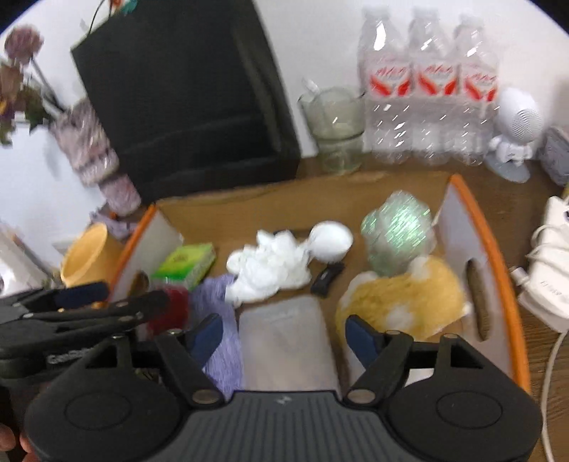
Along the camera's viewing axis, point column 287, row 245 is 25 centimetres out.
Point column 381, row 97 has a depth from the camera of 26 centimetres.
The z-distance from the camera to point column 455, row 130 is 28 centimetres.
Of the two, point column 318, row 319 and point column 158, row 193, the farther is point column 158, row 193.
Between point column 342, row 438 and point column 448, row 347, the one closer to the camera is point column 342, row 438.
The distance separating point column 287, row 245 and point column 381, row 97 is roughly 21 centimetres.
